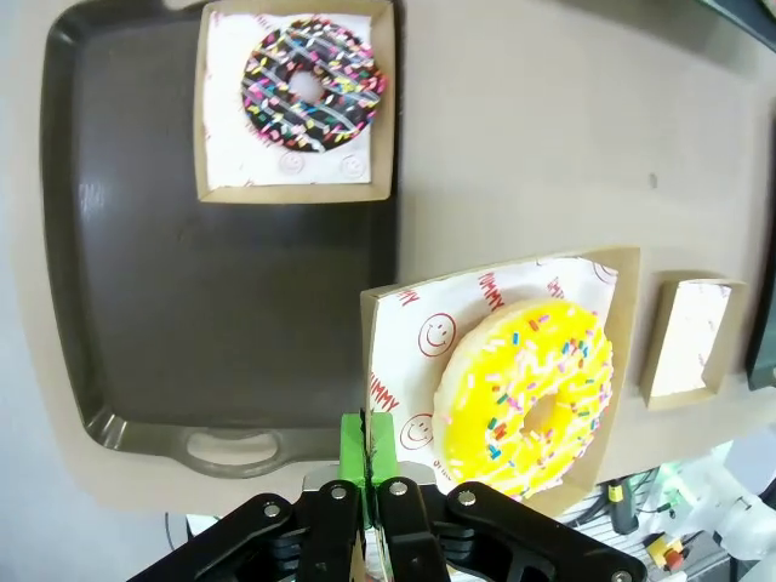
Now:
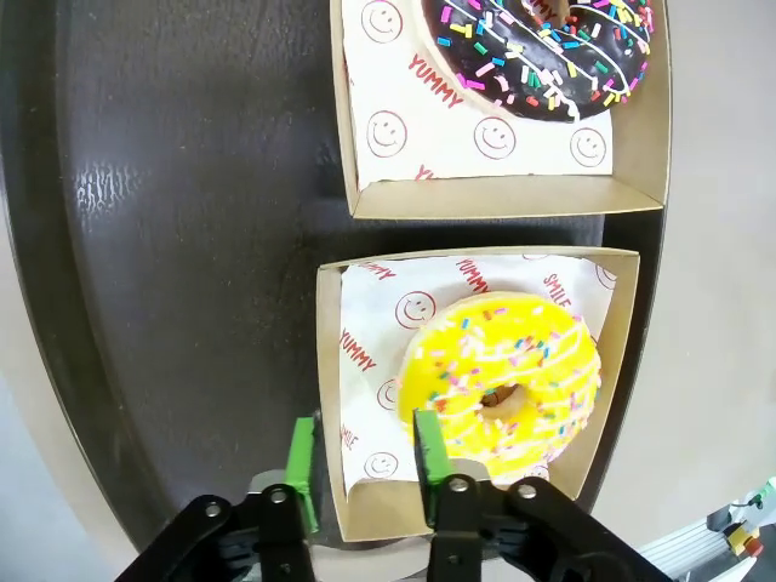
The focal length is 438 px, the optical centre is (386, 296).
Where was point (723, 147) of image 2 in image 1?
[487, 160]
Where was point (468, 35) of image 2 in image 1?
[256, 113]
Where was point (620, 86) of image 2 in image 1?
[347, 129]
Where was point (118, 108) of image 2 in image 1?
[104, 145]
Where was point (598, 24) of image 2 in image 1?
[332, 95]
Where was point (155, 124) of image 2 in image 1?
[122, 155]
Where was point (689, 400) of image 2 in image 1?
hidden
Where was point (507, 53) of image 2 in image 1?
[274, 120]
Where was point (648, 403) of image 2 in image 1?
hidden
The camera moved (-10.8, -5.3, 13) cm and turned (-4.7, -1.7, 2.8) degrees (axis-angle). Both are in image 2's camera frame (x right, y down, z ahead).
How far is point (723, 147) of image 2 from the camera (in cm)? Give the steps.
Match in image 1: (487, 160)
Lens distortion: too large to triangulate
Estimated depth ≈ 18.6 cm
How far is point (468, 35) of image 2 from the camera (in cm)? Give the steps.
Match in image 1: (256, 113)
Lens distortion: too large to triangulate
Estimated depth ≈ 11.9 cm
